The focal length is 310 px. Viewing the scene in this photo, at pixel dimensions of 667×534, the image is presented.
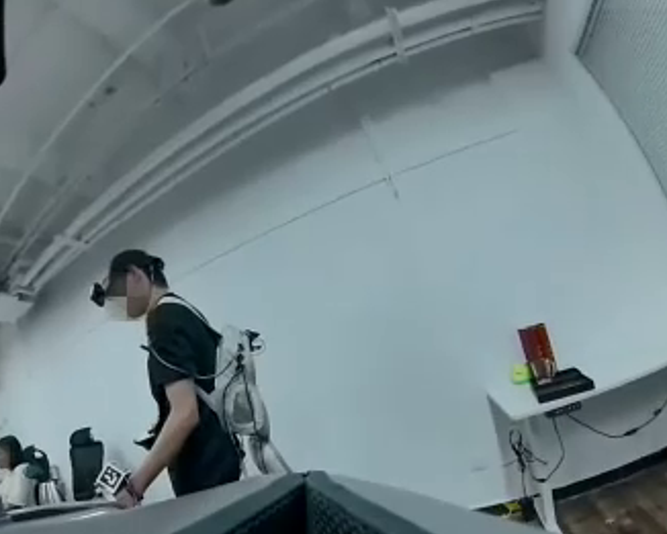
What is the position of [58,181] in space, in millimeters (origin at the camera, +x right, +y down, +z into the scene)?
(-2689, -973, 2415)

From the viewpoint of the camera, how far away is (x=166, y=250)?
2.451 meters

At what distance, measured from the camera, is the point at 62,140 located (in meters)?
2.211

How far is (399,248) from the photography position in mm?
1844

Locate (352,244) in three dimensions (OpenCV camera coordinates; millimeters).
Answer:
(121, -141, 1942)

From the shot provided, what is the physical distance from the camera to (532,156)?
171.0 cm

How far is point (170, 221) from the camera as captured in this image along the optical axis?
2506 millimetres

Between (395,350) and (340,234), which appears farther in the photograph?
(340,234)

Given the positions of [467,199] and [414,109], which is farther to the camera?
[414,109]

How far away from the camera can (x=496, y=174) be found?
1.759 meters

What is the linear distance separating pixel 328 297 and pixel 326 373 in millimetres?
473

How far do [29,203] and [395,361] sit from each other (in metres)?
3.815

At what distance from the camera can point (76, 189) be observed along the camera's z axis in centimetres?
232.7

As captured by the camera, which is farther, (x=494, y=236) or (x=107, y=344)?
(x=107, y=344)

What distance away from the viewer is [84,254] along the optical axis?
9.541 feet

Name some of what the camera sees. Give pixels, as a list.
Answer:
- table [643, 352]

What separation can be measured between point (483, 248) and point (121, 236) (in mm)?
3134

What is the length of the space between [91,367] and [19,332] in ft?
8.025
